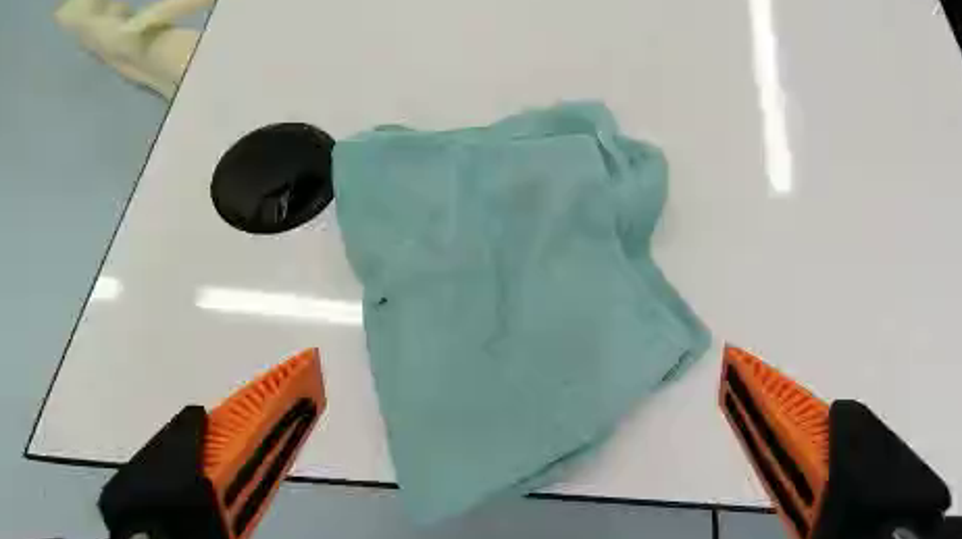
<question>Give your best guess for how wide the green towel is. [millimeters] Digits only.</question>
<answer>166</answer>
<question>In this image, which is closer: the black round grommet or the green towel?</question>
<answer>green towel</answer>
